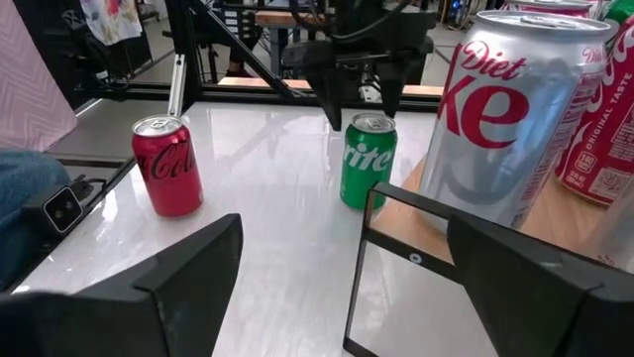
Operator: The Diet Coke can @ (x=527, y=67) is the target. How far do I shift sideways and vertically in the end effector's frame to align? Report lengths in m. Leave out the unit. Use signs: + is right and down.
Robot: 0.077, -0.053
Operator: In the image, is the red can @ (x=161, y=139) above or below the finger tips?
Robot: above
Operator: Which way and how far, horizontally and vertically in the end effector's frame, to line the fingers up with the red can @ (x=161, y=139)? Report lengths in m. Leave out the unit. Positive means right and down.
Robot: -0.191, 0.029
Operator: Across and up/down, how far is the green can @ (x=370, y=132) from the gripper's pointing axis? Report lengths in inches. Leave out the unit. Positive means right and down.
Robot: 2.0, 1.0
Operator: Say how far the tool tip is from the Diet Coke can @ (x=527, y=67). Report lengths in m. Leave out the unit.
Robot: 0.105
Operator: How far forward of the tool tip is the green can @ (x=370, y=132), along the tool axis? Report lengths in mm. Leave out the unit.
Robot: 277
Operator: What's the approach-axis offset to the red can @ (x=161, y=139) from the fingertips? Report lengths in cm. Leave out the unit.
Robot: 26.2
